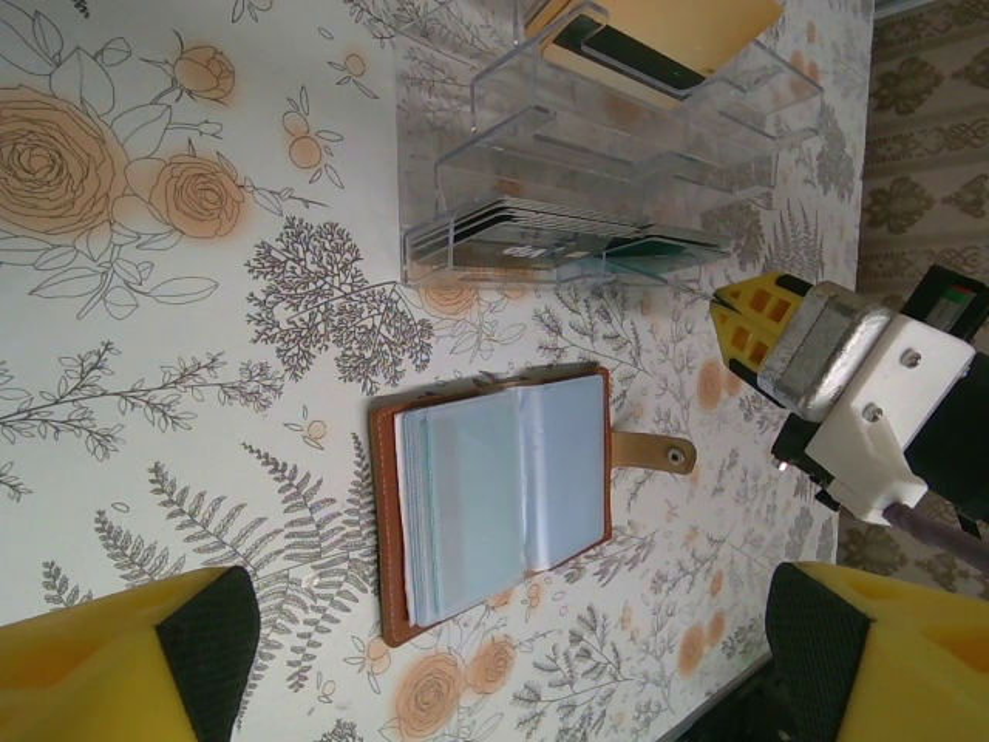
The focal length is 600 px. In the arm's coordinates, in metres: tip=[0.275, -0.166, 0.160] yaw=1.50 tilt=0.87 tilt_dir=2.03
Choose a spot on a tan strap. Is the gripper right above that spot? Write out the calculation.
Tan strap: pixel (634, 449)
Where the gripper would land: (190, 465)
Gap right in the picture ≈ 0.242 m
Gap up in the picture ≈ -0.027 m (measured parallel to the ground, though from here the point appears above the landing spot)
Picture right, in the arm's axes = (cos(yaw), sin(yaw)) = (cos(1.50), sin(1.50)) = (0.071, 0.997)
Picture up, in the arm's axes = (-sin(yaw), cos(yaw)) = (-0.997, 0.071)
Move = gap right × picture right + gap up × picture up = 0.242 × (0.071, 0.997) + (-0.027) × (-0.997, 0.071) = (0.044, 0.239) m
Target = tip + move = (0.275, -0.166) + (0.044, 0.239) = (0.319, 0.073) m
Distance to move = √(0.044² + 0.239²) = 0.243 m
Lined up (within 0.02 m)? 0.243 ≥ 0.02, so no
